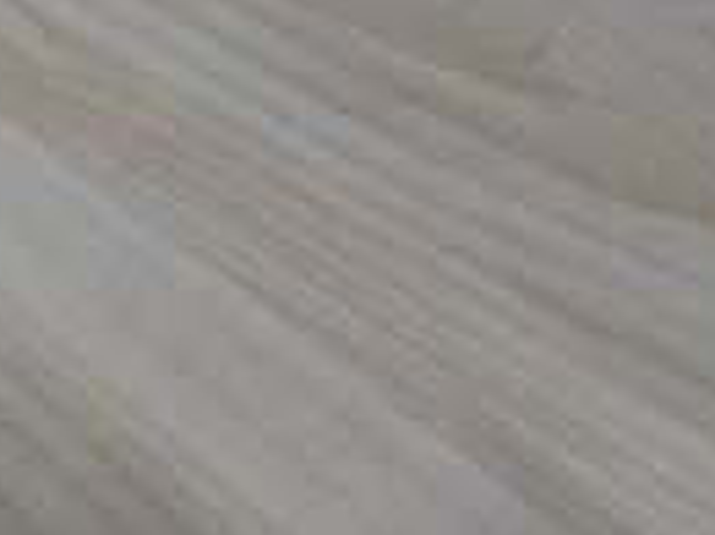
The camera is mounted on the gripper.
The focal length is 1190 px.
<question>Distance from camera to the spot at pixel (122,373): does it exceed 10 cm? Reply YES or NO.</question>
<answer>YES</answer>
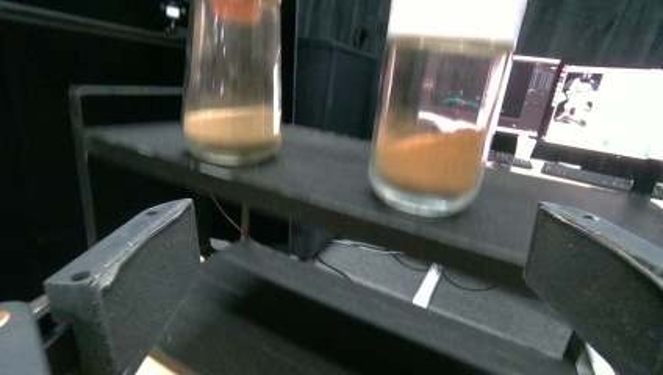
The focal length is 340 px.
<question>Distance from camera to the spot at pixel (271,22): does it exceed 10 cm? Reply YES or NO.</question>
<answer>YES</answer>
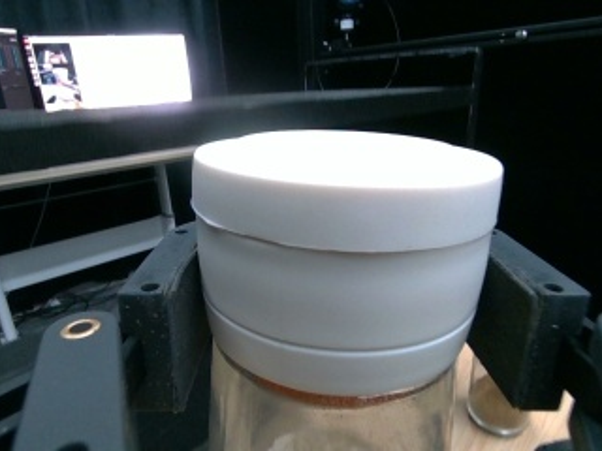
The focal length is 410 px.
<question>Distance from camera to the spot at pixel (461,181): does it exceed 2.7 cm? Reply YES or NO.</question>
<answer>YES</answer>
